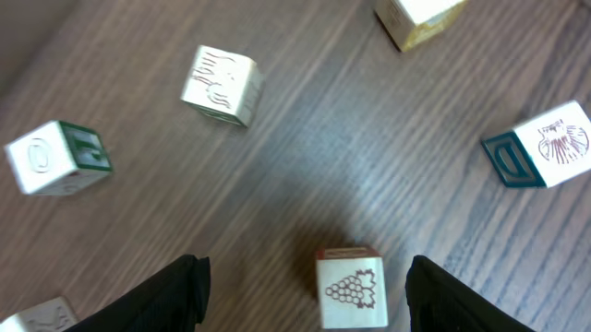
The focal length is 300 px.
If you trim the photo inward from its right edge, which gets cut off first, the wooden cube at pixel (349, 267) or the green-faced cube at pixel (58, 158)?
The wooden cube
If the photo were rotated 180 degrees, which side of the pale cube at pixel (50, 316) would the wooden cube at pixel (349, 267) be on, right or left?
Left
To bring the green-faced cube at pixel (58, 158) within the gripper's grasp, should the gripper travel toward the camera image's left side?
Yes
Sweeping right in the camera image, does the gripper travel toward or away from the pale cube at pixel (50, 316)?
Away from
